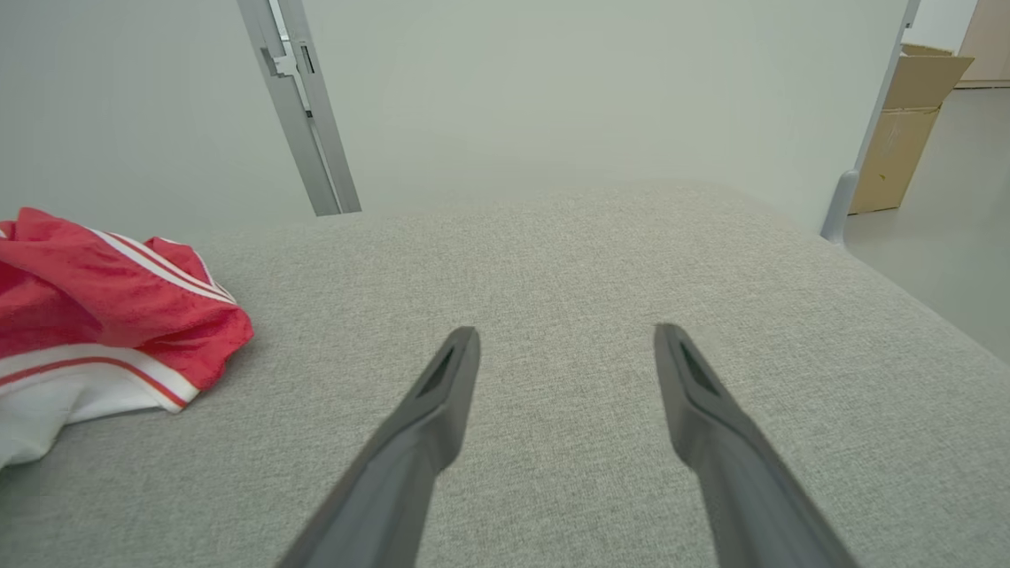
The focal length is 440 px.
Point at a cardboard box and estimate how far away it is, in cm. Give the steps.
Location: (929, 71)
Edges: (884, 209), (939, 49)
Size in the image = sqrt((939 - 884)^2 + (209 - 49)^2) = 169 px
Real size ≈ 48.2 cm
Distance = focal length * real size / size in the image = 440 * 48.2 / 169 = 125.5 cm
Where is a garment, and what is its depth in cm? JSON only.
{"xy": [114, 325], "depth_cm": 21.4}
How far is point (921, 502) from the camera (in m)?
0.190
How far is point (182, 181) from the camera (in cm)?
67.1
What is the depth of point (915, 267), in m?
1.180
